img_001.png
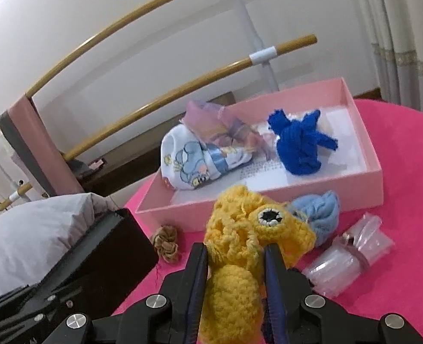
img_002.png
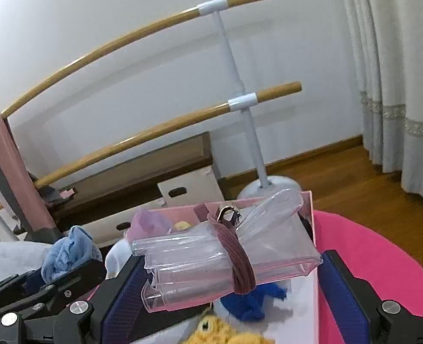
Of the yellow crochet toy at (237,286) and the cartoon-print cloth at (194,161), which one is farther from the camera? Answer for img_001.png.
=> Of the pair the cartoon-print cloth at (194,161) and the yellow crochet toy at (237,286), the one farther out is the cartoon-print cloth.
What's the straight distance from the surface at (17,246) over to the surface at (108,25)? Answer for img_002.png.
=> Measured point to point, the surface at (17,246) and the surface at (108,25) are 119.5 cm apart.
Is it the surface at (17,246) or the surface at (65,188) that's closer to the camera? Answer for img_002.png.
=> Looking at the surface at (17,246) and the surface at (65,188), what sits nearer the lens is the surface at (17,246).
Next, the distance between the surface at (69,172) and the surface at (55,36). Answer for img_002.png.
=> As the crow flies, the surface at (69,172) to the surface at (55,36) is 81.8 cm.
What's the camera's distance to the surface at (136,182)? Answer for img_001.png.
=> The camera is separated from the surface at (136,182) by 156.0 cm.
